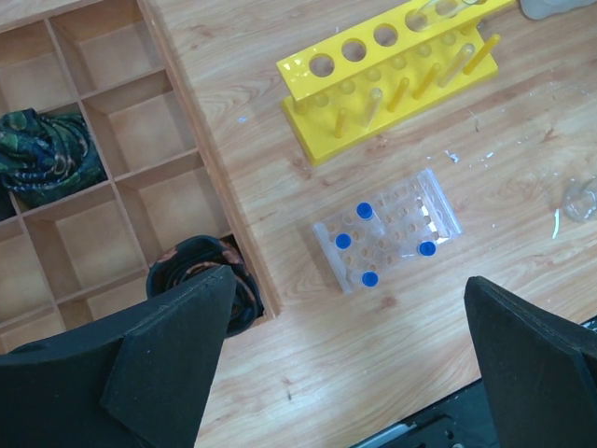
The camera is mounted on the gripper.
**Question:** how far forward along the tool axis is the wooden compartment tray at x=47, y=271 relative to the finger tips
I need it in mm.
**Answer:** 113

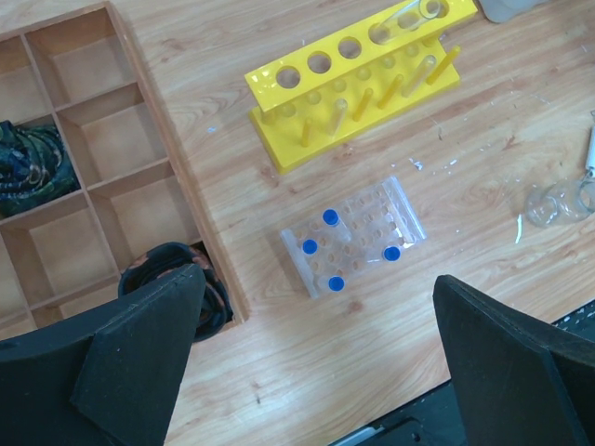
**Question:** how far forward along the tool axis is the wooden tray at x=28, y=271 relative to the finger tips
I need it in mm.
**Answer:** 123

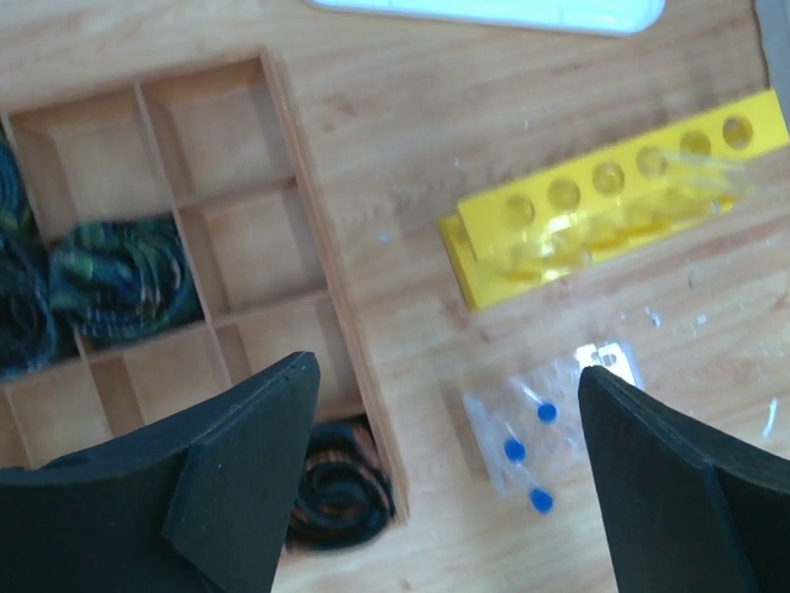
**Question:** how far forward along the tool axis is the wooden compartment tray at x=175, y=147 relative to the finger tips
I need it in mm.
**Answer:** 251

